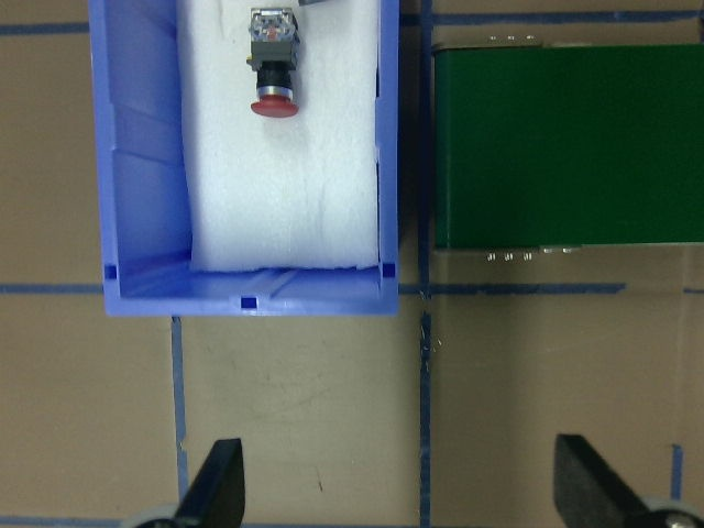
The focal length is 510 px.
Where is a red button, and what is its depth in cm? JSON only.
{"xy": [272, 105], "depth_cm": 40.7}
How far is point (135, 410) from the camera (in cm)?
50.4
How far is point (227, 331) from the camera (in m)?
0.491
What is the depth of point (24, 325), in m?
0.501
